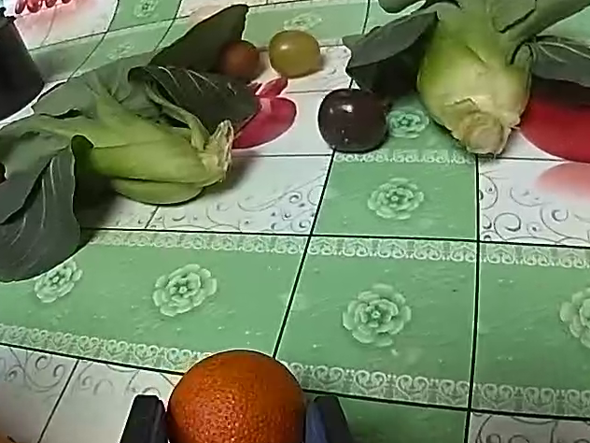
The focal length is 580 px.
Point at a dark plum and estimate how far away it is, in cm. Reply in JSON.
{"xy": [351, 121], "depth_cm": 21.5}
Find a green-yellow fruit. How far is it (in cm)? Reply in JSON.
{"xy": [296, 52], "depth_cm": 26.6}
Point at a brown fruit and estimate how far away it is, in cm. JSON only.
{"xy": [239, 57], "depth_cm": 27.5}
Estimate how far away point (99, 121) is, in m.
0.24
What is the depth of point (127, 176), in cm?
22.7
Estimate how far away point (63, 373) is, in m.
0.19
